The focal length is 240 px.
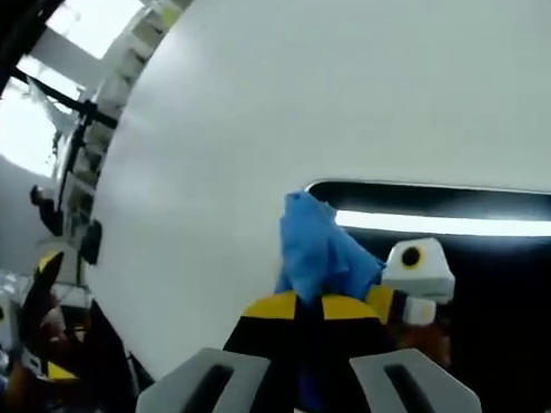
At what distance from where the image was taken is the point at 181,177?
0.240m

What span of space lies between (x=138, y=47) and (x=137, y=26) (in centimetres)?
43.6

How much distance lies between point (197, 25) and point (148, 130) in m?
0.293

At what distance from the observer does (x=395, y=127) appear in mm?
130

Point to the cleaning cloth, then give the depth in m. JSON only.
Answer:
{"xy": [314, 251], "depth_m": 0.106}

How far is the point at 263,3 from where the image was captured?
268 mm

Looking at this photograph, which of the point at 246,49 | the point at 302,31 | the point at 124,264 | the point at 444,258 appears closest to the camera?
the point at 444,258

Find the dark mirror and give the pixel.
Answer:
(508,283)

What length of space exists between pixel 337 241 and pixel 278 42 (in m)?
0.224

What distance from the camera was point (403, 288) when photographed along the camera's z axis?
0.095 meters

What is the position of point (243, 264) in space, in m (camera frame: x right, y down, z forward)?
(-0.024, 0.043, 0.171)

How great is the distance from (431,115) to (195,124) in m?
0.240

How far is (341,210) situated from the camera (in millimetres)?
136

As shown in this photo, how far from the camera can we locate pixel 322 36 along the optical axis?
0.182 meters

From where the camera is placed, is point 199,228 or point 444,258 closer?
point 444,258

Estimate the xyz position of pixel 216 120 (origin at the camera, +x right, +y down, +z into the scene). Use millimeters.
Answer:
(-63, -88, 230)

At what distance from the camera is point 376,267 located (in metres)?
0.104

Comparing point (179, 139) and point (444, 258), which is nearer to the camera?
point (444, 258)

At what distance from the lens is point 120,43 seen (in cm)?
285.7
